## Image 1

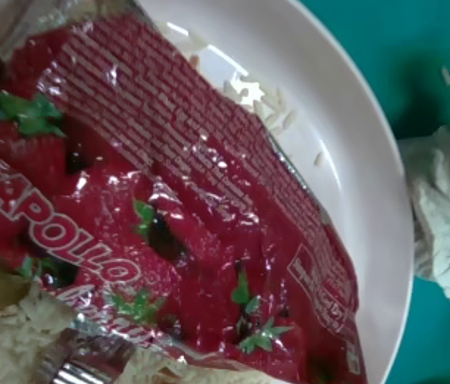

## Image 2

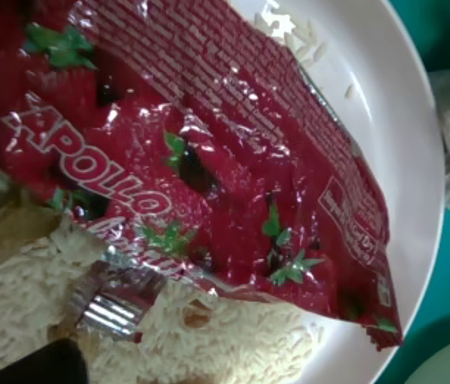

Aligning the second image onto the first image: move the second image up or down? down
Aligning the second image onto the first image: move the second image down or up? down
